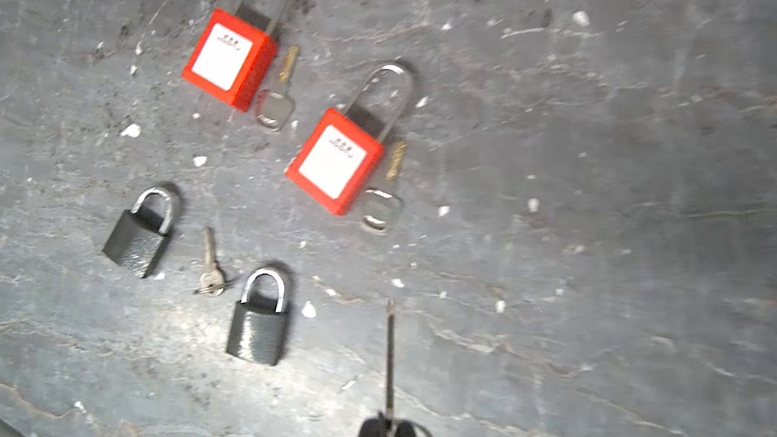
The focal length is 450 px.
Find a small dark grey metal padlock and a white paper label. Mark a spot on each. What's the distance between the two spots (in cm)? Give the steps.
Small dark grey metal padlock: at (136, 244), depth ≈ 27.5 cm
White paper label: at (225, 49), depth ≈ 26.9 cm
Offset across the image ≈ 12.3 cm
Depth offset = 27.5 - 26.9 = 0.6 cm
Total distance = sqrt(offset across the image^2 + depth offset^2) = sqrt(12.3^2 + 0.6^2) = 12.3 cm
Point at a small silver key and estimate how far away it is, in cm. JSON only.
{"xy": [212, 278], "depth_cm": 27.7}
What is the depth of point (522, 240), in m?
0.26
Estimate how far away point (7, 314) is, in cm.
29.5
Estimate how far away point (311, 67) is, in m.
0.28
